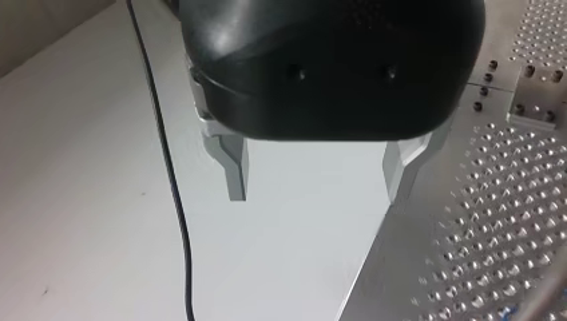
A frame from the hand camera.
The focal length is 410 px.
The 3D distance between the spot at (20, 304) and the spot at (258, 205) comes to 237 mm.
The spot at (20, 304) lies at roughly 373 mm from the camera.
The extra depth of the spot at (24, 19) over the spot at (353, 233) is 297 mm.
Between the spot at (258, 205) and the spot at (127, 147), the lens is nearest to the spot at (258, 205).
The real-world distance between the spot at (127, 147) and the spot at (353, 233) is approximately 300 mm.
